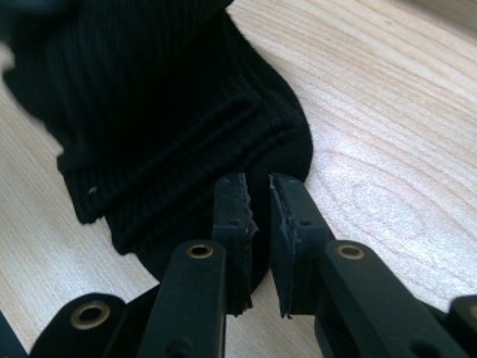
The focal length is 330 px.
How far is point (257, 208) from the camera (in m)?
0.098
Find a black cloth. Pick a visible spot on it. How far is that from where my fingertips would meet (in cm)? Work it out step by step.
Where the fingertips would meet: pixel (254, 197), depth ≈ 11.2 cm
Black cloth: pixel (169, 109), depth ≈ 10.0 cm
Ahead = object depth − fingertip depth = 10.0 − 11.2 = -1.2 cm
Right of the fingertips ≈ -2.7 cm
Down from the fingertips ≈ -2.8 cm
Total distance = √(ahead² + right² + down²) = √((-1.2)² + (-2.7)² + (-2.8)²) = 4.1 cm
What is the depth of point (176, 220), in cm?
9.9
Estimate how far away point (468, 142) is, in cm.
10.7
